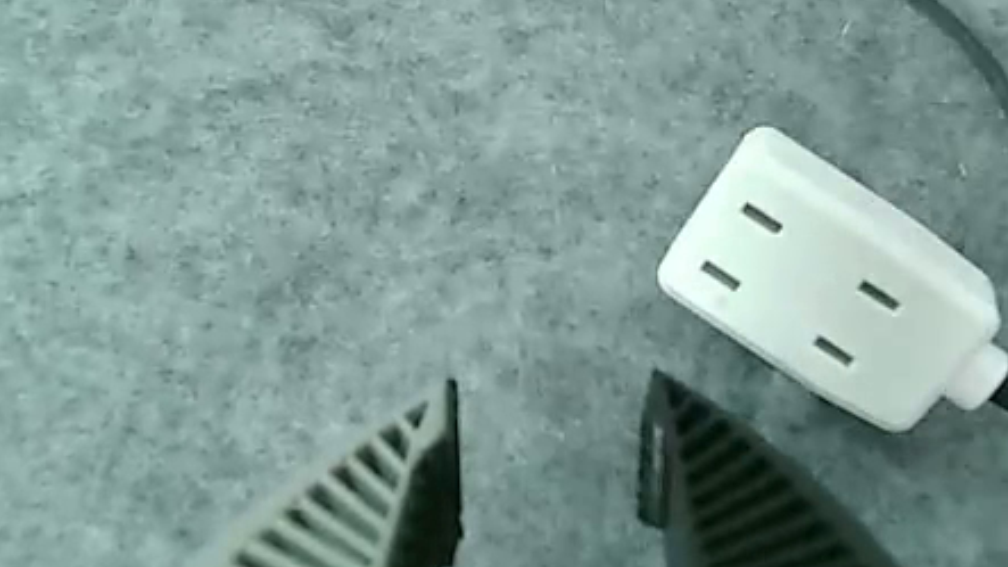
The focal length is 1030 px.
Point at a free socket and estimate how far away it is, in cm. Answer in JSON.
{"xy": [827, 283], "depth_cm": 16.5}
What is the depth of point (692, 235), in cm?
17.0
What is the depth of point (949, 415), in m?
0.18
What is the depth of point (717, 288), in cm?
17.0
